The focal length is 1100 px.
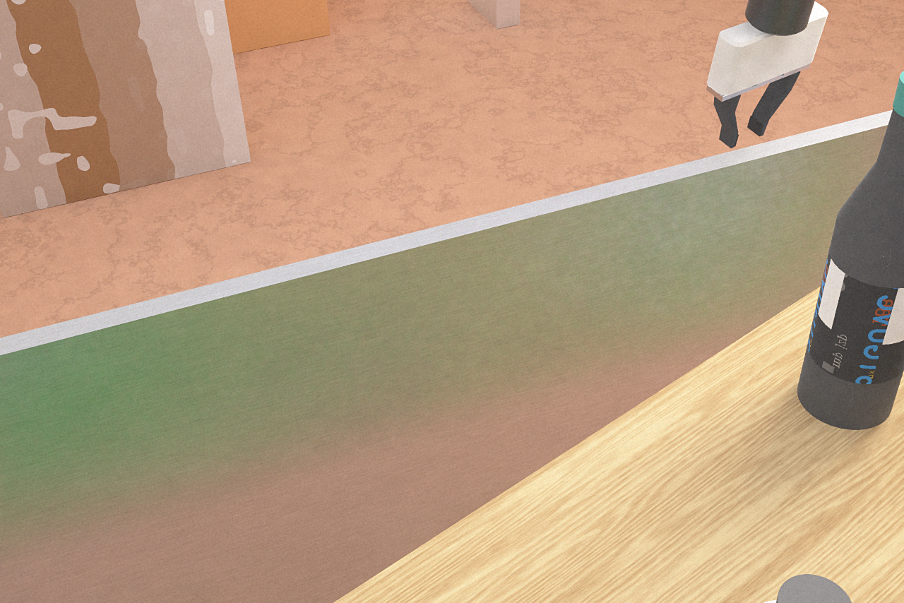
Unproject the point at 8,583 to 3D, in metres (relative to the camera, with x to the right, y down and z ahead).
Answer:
(-0.366, 0.233, 0.908)

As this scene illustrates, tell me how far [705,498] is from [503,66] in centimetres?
270.8

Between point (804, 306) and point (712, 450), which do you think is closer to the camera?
point (712, 450)

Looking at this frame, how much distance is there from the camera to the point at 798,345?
30.12 inches

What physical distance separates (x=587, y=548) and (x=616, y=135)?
237.9 centimetres

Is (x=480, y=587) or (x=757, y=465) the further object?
(x=757, y=465)

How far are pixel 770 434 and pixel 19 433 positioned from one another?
54.1cm

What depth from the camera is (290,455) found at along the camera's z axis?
0.946 meters

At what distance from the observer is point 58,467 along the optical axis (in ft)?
2.811

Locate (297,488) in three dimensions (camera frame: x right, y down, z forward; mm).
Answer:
(-137, 166, 973)

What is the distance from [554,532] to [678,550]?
71mm

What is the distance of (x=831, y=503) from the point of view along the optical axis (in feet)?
2.148

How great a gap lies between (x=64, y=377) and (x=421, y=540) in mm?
416

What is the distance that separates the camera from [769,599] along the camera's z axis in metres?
0.603

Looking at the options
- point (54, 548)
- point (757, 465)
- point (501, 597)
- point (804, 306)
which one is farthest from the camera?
point (54, 548)

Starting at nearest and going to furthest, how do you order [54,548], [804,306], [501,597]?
[501,597], [804,306], [54,548]

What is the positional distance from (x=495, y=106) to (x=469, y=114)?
83mm

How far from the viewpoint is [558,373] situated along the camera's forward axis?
101.7 cm

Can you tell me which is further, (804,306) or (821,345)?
(804,306)

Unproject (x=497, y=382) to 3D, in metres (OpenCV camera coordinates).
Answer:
(0.041, 0.073, 0.992)

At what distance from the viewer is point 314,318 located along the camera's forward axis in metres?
0.868

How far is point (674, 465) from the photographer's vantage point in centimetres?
68.1

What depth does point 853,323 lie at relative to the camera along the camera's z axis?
652 mm
